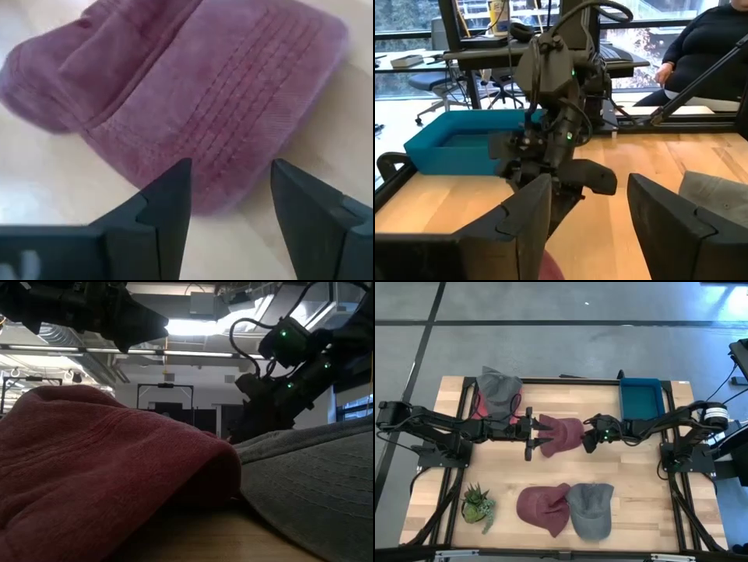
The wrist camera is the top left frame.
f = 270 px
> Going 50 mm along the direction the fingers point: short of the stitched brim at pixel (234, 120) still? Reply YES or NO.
NO
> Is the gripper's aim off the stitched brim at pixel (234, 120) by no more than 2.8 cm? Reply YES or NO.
YES
